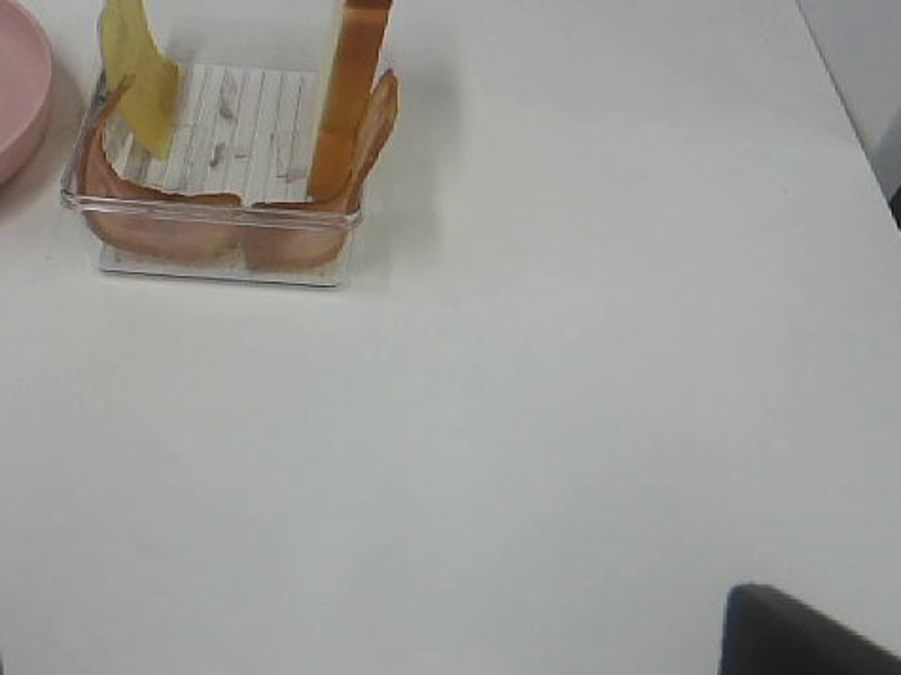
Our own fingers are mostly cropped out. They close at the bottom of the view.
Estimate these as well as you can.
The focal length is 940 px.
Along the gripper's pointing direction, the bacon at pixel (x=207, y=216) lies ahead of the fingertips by three hundred twenty-six millimetres.
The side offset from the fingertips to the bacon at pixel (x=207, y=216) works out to fifty-six millimetres to the left.
